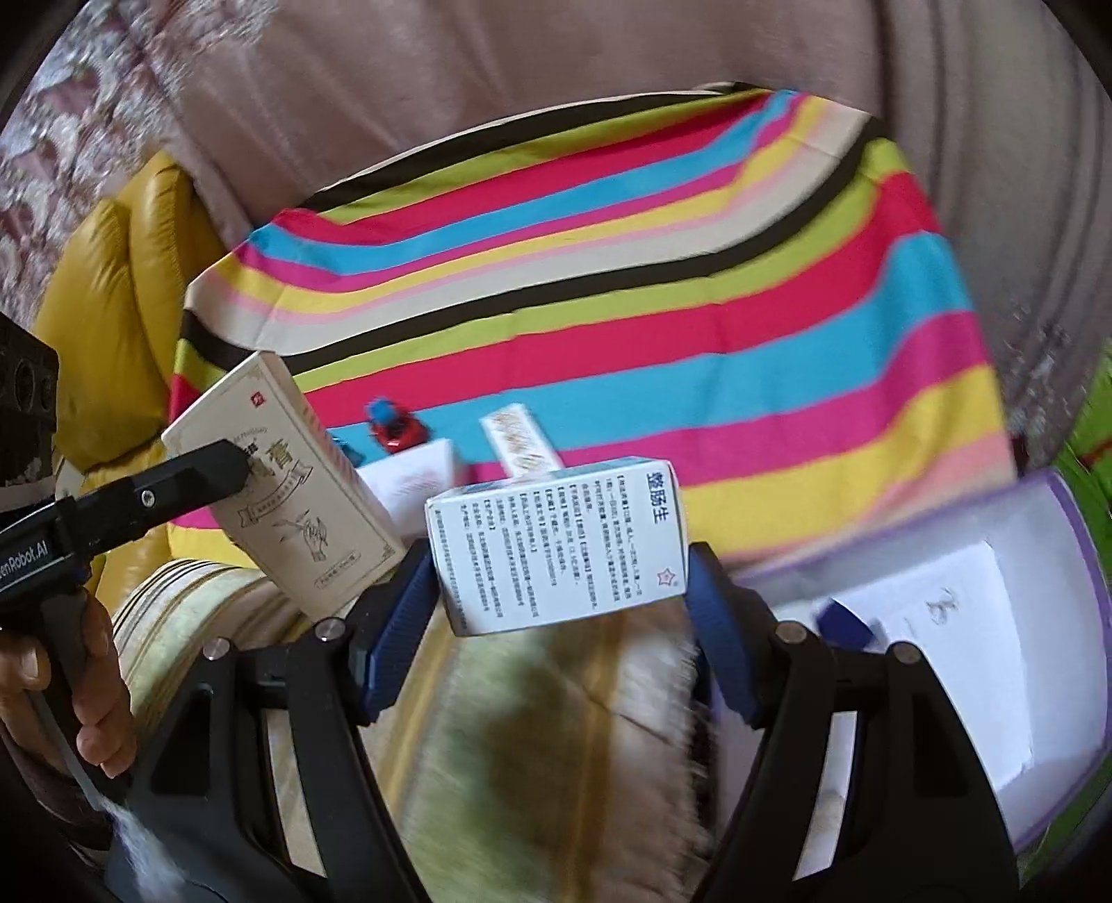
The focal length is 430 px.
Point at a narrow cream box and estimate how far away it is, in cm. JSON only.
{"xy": [517, 437], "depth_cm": 27.3}
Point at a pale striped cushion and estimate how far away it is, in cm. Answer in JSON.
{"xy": [543, 728], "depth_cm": 12.2}
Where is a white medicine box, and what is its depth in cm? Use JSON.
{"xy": [556, 542], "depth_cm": 10.1}
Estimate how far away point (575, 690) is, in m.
0.138
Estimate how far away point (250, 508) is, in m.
0.115
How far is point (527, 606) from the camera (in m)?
0.097
